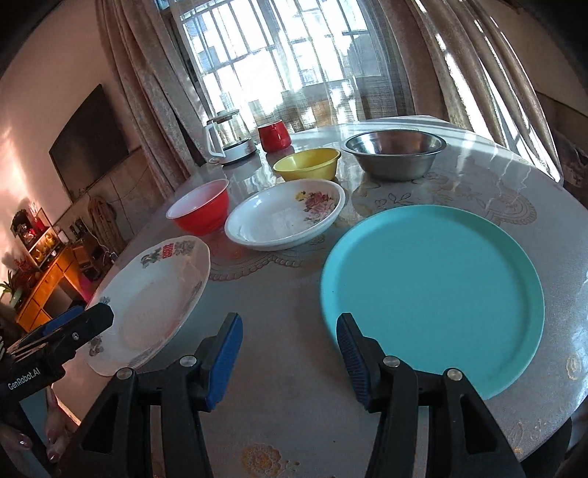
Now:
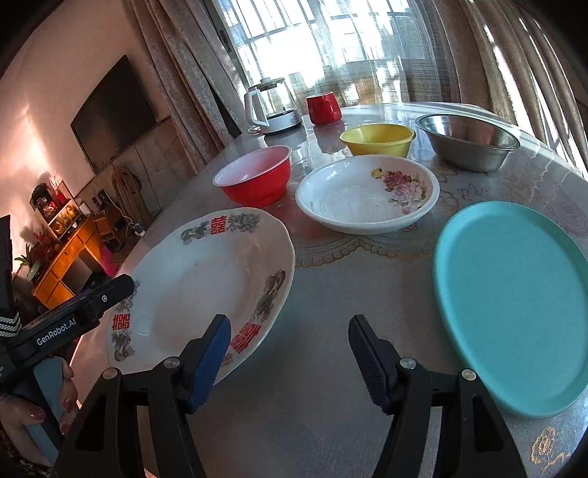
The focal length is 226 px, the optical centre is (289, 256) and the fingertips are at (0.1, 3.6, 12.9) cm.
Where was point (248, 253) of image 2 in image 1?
[186, 272]
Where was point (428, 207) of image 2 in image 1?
[329, 221]
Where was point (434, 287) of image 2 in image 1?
[320, 290]
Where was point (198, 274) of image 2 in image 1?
[152, 290]
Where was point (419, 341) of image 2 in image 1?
[307, 336]
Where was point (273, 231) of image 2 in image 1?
[201, 254]
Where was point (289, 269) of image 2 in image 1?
[203, 281]
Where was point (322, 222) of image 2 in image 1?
[240, 243]
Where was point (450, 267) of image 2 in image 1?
[342, 272]
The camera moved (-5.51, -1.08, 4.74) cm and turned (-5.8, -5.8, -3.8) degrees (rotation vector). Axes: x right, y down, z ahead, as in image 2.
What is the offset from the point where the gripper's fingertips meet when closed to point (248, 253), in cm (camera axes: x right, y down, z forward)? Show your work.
In image 1: (186, 272)
Lens distortion: too large to triangulate
Depth by eye ≈ 20.0 cm
Right of the camera = (x - centre x) × depth / focal length = (248 - 289) × 20.0 / 226 = -3.6 cm
Down from the camera = (y - centre y) × depth / focal length = (253 - 256) × 20.0 / 226 = -0.3 cm
Offset = (right, down, depth) - fingertips = (-3.6, -0.3, 20.0) - (0.1, 3.6, 12.9) = (-3.7, -3.9, 7.1) cm
Would closing now pinch that exact spot? no
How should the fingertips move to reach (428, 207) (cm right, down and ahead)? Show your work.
In image 1: (329, 221)
Lens distortion: too large to triangulate
Depth by eye ≈ 15.5 cm
Right of the camera ≈ 11.3 cm
Down from the camera ≈ -3.9 cm
Offset = (right, down, depth) - fingertips = (11.3, -3.9, 15.5) - (0.1, 3.6, 12.9) = (11.2, -7.5, 2.6) cm
Would closing now pinch that exact spot? no
